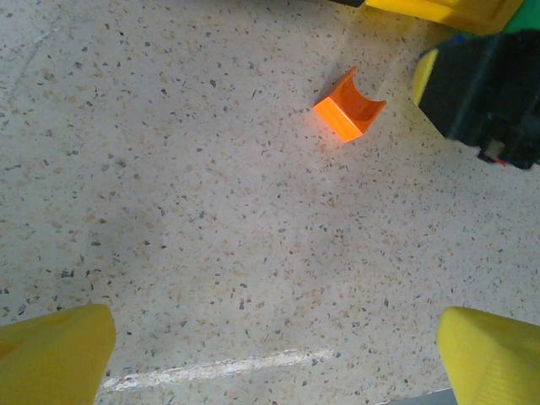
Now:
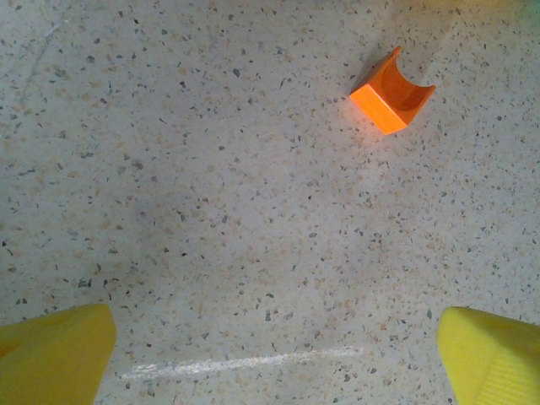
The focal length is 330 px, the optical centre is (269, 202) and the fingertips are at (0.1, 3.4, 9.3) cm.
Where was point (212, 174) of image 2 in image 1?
[190, 173]
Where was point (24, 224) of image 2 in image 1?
[8, 216]
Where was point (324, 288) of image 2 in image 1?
[292, 278]
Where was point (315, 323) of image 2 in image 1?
[285, 311]
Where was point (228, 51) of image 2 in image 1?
[205, 63]
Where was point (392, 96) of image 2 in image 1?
[350, 109]
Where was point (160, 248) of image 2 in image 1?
[141, 241]
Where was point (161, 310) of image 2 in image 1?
[141, 300]
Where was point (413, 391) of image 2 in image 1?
[374, 373]
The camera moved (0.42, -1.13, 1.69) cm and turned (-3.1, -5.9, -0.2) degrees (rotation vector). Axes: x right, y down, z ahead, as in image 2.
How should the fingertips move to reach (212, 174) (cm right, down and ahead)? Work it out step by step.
Same point in image 1: (190, 173)
Lens distortion: small
Without the rotation = (190, 173) rotated by (3.1, 5.9, 0.2) degrees = (225, 155)
Parallax in y = 155 − 174 = -19 px
Pixels from centre = 155 − 202 = -47 px
Depth = (focal length × move down − pixels from centre × move ahead) ÷ parallax = (330 × (-1.13) − (-47) × 1.69) ÷ (-19) = (-372.9 − (-79.43)) ÷ (-19) = -293.47 ÷ (-19) = 15.4 cm
Right of the camera = (x − centre x) × depth ÷ focal length = (212 − 269) × 15.4 ÷ 330 = -2.7 cm
Down from the camera = (y − centre y) × depth ÷ focal length = (174 − 202) × 15.4 ÷ 330 = -1.3 cm
Offset = (right, down, depth) − fingertips = (-2.7, -1.3, 15.4) − (0.1, 3.4, 9.3) = (-2.8, -4.7, 6.1) cm
Between the fingers? no
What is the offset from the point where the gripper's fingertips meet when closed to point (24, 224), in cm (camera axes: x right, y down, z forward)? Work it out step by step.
Same point in image 1: (8, 216)
Lens distortion: small
Without the rotation = (8, 216) rotated by (3.1, 5.9, 0.2) degrees = (59, 197)
Parallax in x = 59 − 24 = 35 px
Pixels from centre = 59 − 269 = -210 px
Depth = (focal length × move right − pixels from centre × move ahead) ÷ parallax = (330 × 0.42 − (-210) × 1.69) ÷ 35 = (138.6 − (-354.9)) ÷ 35 = 493.5 ÷ 35 = 14.1 cm
Right of the camera ≈ -10.7 cm
Down from the camera ≈ 1.0 cm
Offset = (right, down, depth) − fingertips = (-10.7, 1.0, 14.1) − (0.1, 3.4, 9.3) = (-10.8, -2.4, 4.8) cm
Between the fingers? no
